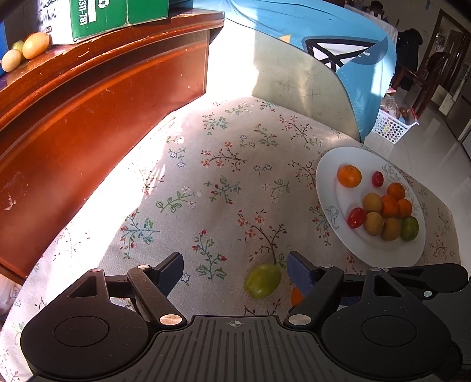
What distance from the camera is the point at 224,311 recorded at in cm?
17.9

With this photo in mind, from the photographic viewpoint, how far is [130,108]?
0.24 m

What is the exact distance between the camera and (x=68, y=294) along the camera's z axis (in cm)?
6.3

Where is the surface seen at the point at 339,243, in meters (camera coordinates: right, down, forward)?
(0.120, 0.047, 0.233)

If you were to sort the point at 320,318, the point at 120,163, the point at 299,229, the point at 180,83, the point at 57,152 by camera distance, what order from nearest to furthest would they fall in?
the point at 320,318 < the point at 57,152 < the point at 299,229 < the point at 120,163 < the point at 180,83

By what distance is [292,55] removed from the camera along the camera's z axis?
0.948 ft

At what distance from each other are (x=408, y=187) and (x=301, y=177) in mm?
205

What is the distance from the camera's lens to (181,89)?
316mm

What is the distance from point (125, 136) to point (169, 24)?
0.16 meters

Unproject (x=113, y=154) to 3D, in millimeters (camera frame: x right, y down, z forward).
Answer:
(-159, -63, 248)

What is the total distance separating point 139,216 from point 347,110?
1.152 feet

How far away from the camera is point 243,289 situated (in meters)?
0.19

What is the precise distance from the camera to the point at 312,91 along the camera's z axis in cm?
32.2

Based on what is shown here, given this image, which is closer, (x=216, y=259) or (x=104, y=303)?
(x=104, y=303)

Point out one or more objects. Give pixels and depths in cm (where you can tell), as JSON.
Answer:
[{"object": "green fruit", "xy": [263, 280], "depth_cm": 17.9}, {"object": "wooden cabinet", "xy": [88, 117], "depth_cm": 18.3}, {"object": "orange", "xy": [296, 296]}]

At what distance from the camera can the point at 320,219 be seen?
0.25m

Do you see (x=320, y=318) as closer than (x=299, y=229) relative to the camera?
Yes

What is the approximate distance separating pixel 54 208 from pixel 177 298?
170 mm
